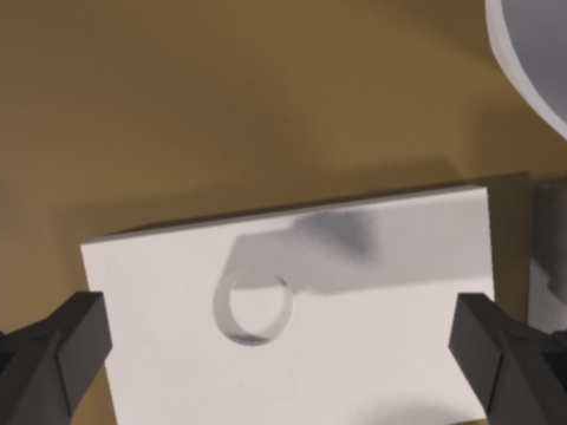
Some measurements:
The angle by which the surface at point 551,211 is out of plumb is 0 degrees.
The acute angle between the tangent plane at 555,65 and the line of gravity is 90 degrees.
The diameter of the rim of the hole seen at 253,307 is 3 centimetres.
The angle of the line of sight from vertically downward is 8 degrees.
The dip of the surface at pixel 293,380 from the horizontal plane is 0 degrees.
